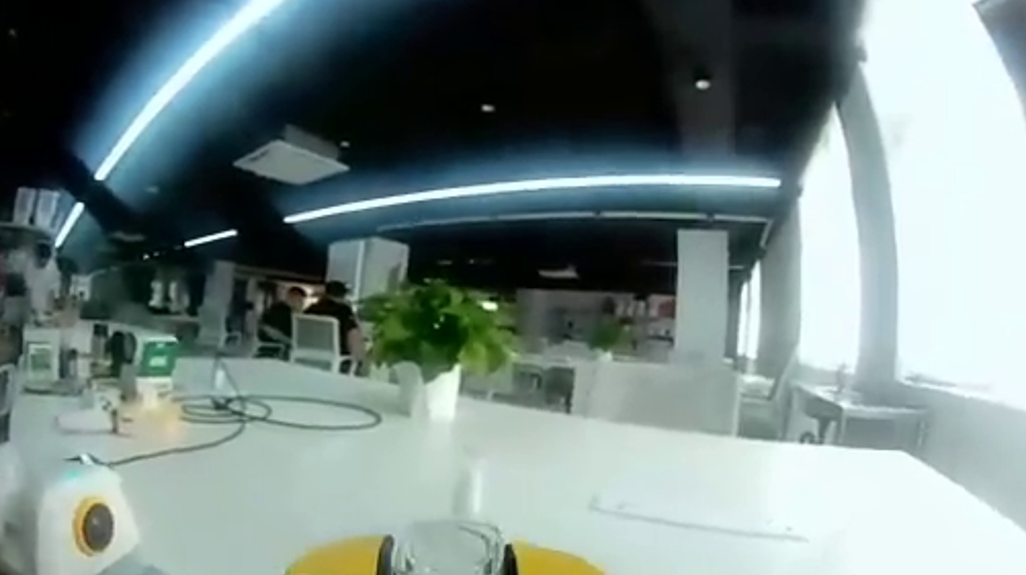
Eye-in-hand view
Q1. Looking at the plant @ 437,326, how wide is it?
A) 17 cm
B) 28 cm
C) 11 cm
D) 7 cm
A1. B)

